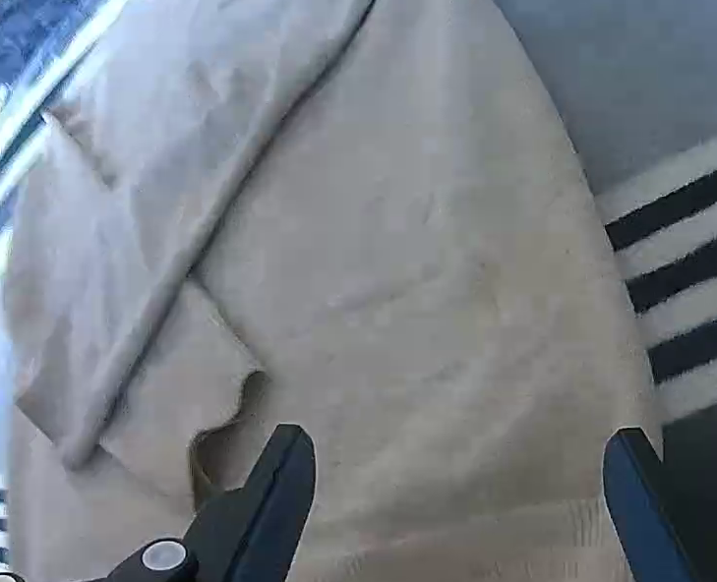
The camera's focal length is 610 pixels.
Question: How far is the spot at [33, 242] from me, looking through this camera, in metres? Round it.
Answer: 0.42

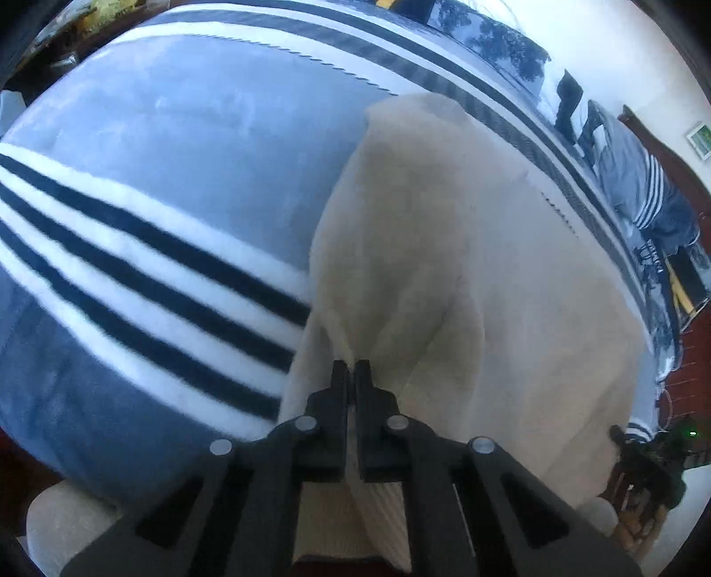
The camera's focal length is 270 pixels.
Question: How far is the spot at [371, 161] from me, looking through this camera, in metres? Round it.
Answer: 0.16

